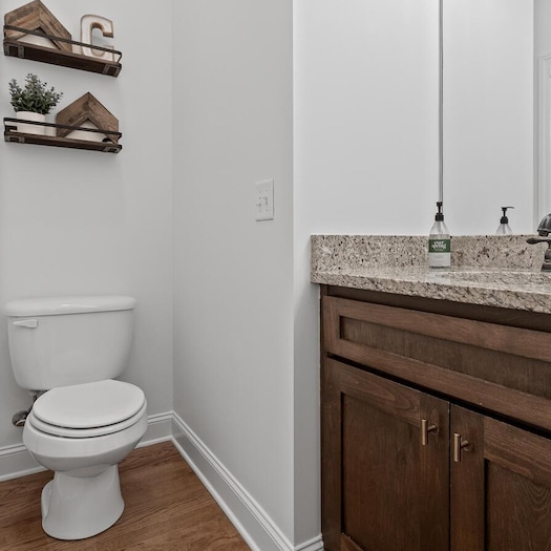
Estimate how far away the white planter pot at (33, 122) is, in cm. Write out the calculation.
Edges: (16, 124), (55, 128)
True size ≈ 15.3 cm
Size in pixels = √((55 − 16)² + (128 − 124)²) = 39 px
Focal length ≈ 490 px
Distance from the camera = focal length × true size / size in pixels = 490 × 15.3 / 39 = 192.2 cm
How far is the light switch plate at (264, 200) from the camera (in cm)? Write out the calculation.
Edges: (264, 180), (264, 221)
True size ≈ 11.9 cm
Size in pixels = 221 − 180 = 41 px
Distance from the camera = focal length × true size / size in pixels = 490 × 11.9 / 41 = 142.2 cm
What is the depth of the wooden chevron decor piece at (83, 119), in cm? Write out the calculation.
Edges: (54, 120), (118, 120)
True size ≈ 26.5 cm
Size in pixels = 118 − 54 = 64 px
Distance from the camera = focal length × true size / size in pixels = 490 × 26.5 / 64 = 202.9 cm
